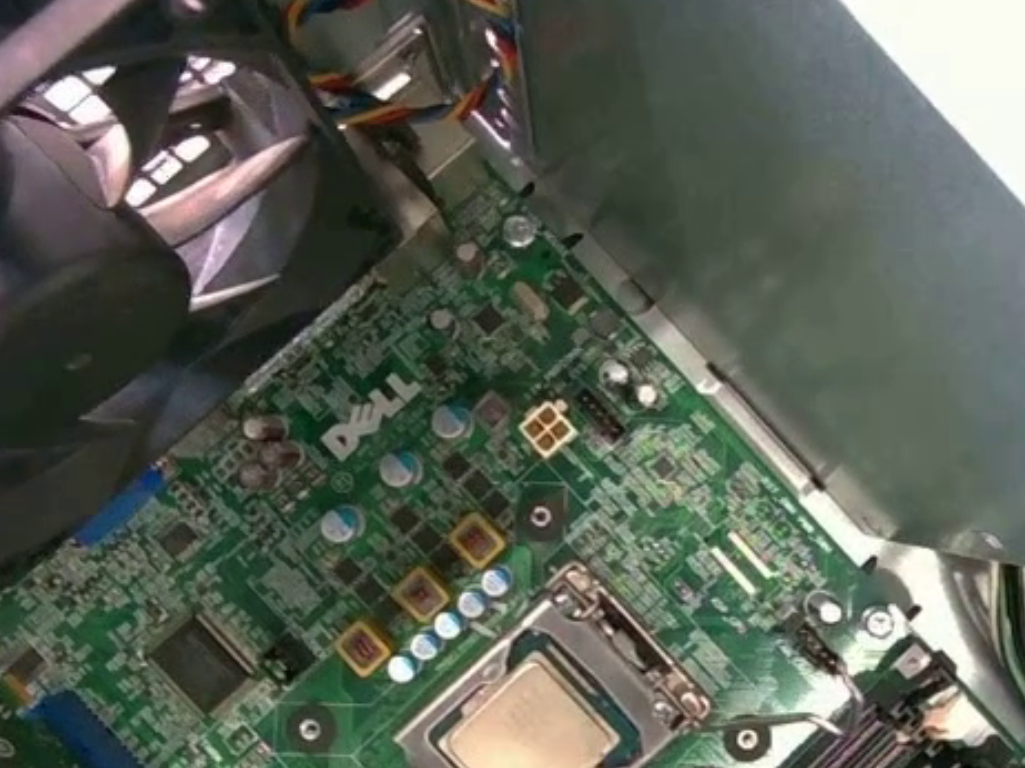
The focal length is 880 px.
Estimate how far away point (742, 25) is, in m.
0.096
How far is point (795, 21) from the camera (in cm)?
8.7
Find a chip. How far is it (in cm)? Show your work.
Position in the image: (198, 660)
Edges: (171, 633), (232, 694)
Size in the image = √((232 − 171)² + (694 − 633)²) = 86 px
True size ≈ 2.1 cm
Depth = focal length × true size / size in the image = 880 × 2.1 / 86 = 21.5 cm
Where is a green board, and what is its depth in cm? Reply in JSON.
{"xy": [682, 520], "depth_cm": 22.0}
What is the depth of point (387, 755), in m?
0.213
